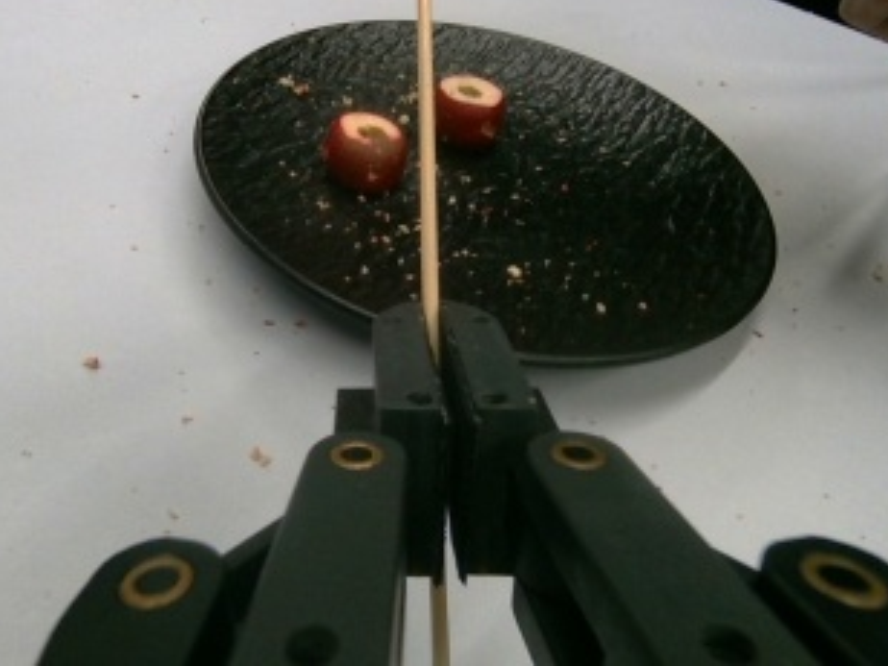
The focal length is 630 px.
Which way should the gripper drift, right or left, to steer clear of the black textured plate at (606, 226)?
left

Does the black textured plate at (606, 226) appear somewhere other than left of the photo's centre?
yes

